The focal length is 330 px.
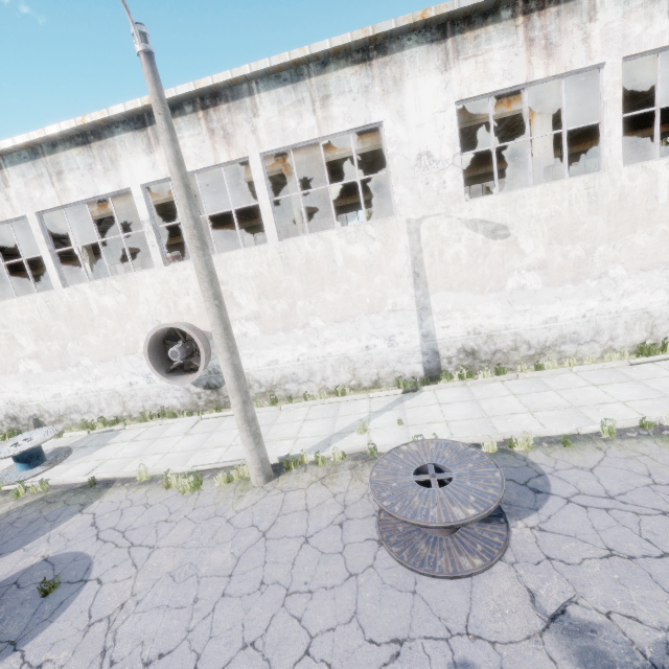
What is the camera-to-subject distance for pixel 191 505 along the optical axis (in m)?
7.27

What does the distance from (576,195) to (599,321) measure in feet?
12.3

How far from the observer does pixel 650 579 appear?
412 cm

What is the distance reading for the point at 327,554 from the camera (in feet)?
17.6

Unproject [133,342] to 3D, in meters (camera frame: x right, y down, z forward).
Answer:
(-7.33, 0.29, 12.18)

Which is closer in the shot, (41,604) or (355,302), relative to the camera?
(41,604)

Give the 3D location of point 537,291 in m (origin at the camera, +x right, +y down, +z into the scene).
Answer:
(6.12, -1.30, 10.06)

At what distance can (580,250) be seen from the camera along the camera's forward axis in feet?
31.7

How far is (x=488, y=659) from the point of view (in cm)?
367

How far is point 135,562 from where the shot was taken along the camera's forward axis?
19.7 ft

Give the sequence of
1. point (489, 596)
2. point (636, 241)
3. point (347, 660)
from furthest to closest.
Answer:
point (636, 241), point (489, 596), point (347, 660)

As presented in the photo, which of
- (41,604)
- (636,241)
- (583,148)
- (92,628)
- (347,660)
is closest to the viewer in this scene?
(347,660)

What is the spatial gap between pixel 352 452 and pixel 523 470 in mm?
3534

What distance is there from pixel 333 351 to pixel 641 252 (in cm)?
937

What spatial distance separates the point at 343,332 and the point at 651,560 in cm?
834

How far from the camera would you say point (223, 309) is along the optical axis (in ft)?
22.1

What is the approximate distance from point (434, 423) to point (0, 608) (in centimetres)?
896

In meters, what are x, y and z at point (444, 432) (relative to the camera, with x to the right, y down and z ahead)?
(2.67, 2.37, 8.10)

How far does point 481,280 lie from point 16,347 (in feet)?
56.0

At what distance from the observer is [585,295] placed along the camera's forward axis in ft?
32.6

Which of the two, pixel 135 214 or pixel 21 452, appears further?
pixel 135 214

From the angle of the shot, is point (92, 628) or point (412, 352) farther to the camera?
point (412, 352)

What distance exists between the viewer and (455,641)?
3.89 metres
